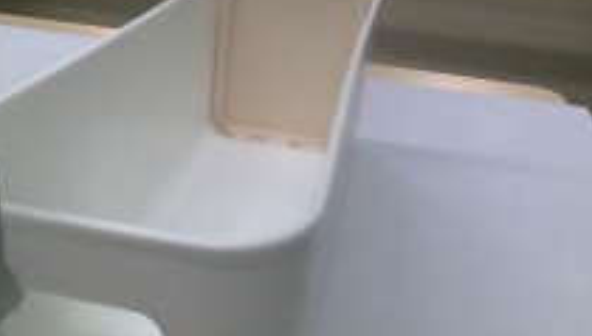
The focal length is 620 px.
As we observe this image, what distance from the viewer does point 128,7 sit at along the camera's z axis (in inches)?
65.68

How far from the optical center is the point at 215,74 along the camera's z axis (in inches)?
14.35

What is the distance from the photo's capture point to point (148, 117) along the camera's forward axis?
10.75 inches

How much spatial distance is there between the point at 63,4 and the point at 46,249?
69.55 inches

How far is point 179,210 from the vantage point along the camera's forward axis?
297 millimetres

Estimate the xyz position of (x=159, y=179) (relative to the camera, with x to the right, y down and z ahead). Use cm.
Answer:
(-6.9, 0.6, 30.3)

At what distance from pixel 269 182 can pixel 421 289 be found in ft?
0.325

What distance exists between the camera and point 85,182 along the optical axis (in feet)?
0.735

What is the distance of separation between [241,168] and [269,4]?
9.9 cm

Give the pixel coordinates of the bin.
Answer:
(187,224)

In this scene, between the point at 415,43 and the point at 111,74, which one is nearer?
the point at 111,74

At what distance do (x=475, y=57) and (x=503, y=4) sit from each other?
14.6 centimetres

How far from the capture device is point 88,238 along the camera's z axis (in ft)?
0.394

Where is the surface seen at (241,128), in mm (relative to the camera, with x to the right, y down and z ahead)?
(-34, -24, 371)

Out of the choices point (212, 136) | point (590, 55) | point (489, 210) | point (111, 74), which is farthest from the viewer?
point (590, 55)

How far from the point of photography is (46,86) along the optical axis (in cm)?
18.7

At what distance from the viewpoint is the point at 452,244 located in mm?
301

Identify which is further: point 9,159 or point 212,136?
point 212,136
